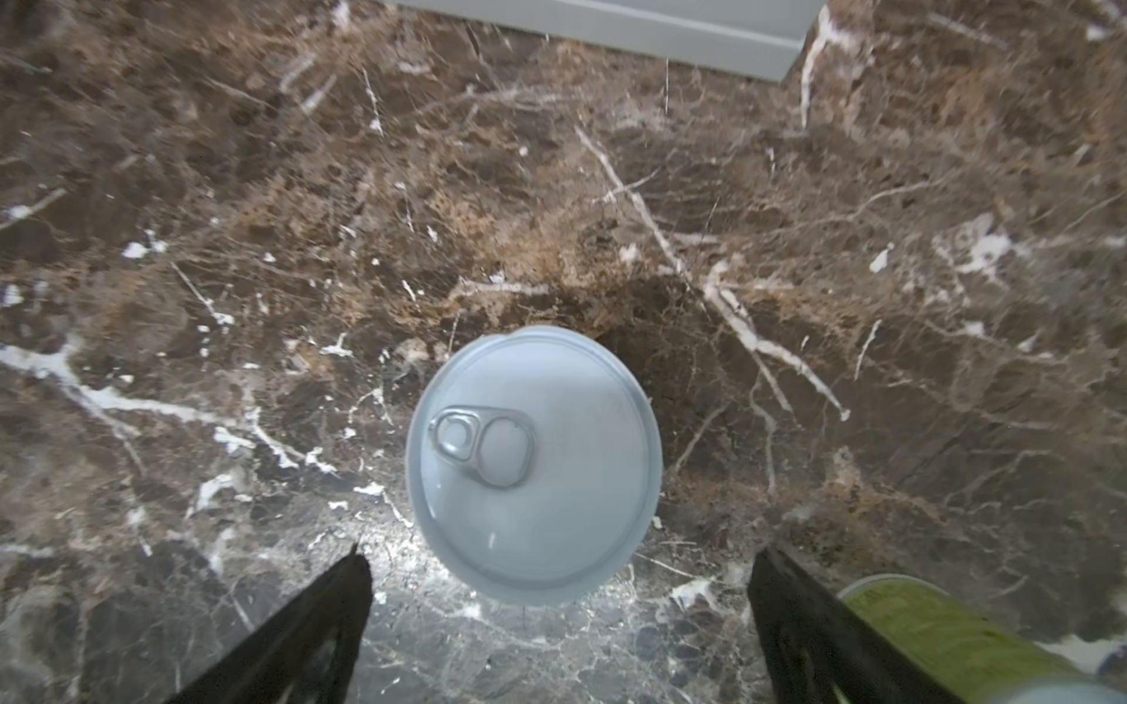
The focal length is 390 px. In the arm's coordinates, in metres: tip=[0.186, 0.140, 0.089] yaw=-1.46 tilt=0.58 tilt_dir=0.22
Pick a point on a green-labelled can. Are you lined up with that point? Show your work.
Green-labelled can: at (933, 628)
Going straight down, the gripper lands at: (564, 537)
Offset right in the image ≈ 0.126 m
Offset up in the image ≈ -0.036 m
Image right, in the arm's axes = (cos(yaw), sin(yaw)) = (cos(-1.46), sin(-1.46)) = (0.111, -0.994)
Image up, in the arm's axes = (-sin(yaw), cos(yaw)) = (0.994, 0.111)
Move = offset right × image right + offset up × image up = 0.126 × (0.111, -0.994) + (-0.036) × (0.994, 0.111) = (-0.022, -0.129) m
New position = tip + move = (0.186, 0.140) + (-0.022, -0.129) = (0.164, 0.011) m
Length of the move = √((-0.022)² + (-0.129)²) = 0.131 m
Lined up (within 0.02 m)? 0.131 ≥ 0.02, so no
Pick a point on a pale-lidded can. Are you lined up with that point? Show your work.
Pale-lidded can: at (533, 462)
Going straight down, the gripper lands at: (564, 537)
Offset right in the image ≈ -0.010 m
Offset up in the image ≈ 0.021 m
Image right, in the arm's axes = (cos(yaw), sin(yaw)) = (cos(-1.46), sin(-1.46)) = (0.111, -0.994)
Image up, in the arm's axes = (-sin(yaw), cos(yaw)) = (0.994, 0.111)
Move = offset right × image right + offset up × image up = -0.010 × (0.111, -0.994) + 0.021 × (0.994, 0.111) = (0.020, 0.012) m
New position = tip + move = (0.186, 0.140) + (0.020, 0.012) = (0.206, 0.152) m
Length of the move = √(0.020² + 0.012²) = 0.023 m
Lined up (within 0.02 m)? 0.023 ≥ 0.02, so no
